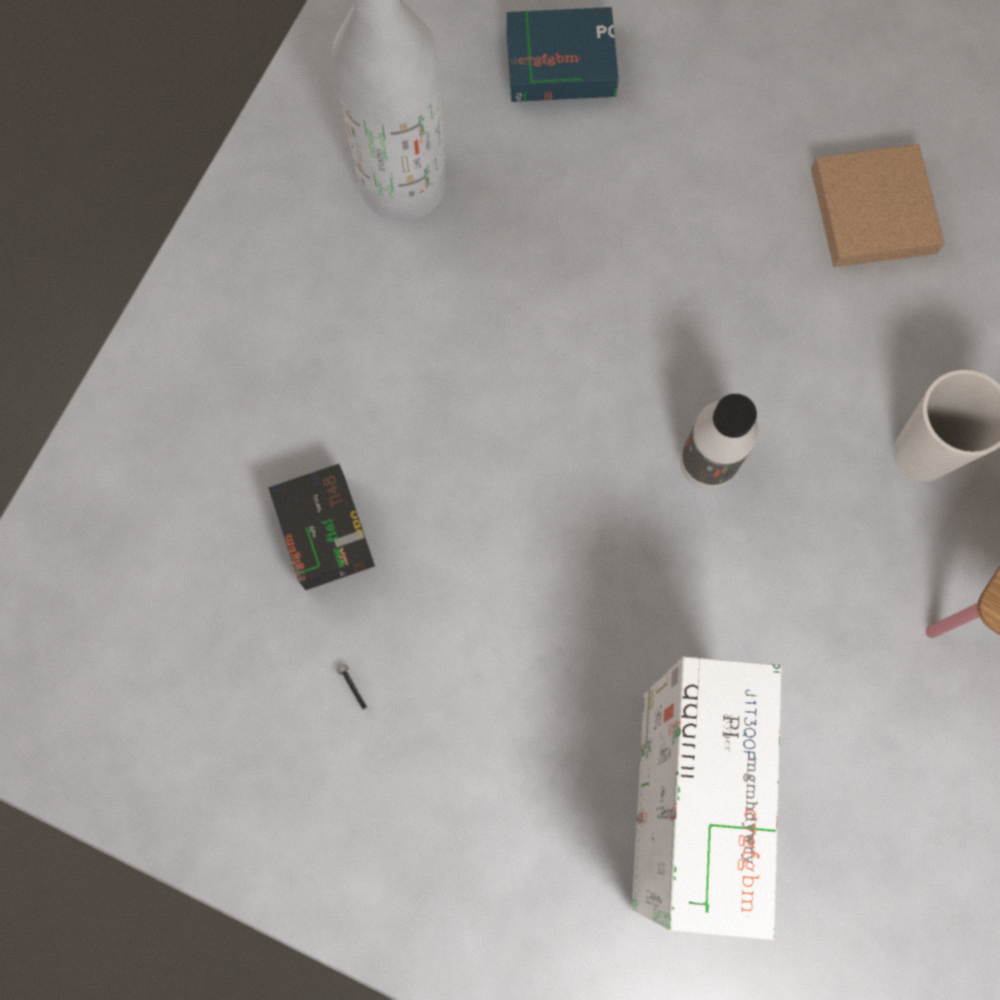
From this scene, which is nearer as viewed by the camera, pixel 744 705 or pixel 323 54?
pixel 744 705

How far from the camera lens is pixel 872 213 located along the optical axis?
1058mm

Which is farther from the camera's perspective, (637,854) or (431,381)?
(431,381)

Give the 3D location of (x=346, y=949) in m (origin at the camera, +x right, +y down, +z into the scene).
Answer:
(-0.113, 0.332, 0.924)

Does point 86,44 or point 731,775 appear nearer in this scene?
point 731,775

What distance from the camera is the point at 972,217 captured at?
1.081 metres

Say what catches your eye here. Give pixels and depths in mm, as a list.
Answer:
- bottle (719, 442): 922 mm

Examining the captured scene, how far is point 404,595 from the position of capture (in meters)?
0.993

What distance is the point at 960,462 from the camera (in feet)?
3.084

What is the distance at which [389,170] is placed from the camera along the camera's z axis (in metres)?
0.996

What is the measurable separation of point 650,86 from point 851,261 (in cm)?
23.9

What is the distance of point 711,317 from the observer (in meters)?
1.056

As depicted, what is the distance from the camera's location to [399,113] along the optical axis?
0.920 meters

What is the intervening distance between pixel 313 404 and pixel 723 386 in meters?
0.340

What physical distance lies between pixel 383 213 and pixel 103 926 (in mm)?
988

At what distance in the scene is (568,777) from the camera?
3.139 feet

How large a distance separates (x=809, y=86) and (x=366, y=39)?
1.467 ft

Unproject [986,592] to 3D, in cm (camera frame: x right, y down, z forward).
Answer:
(33.2, 6.3, 85.5)
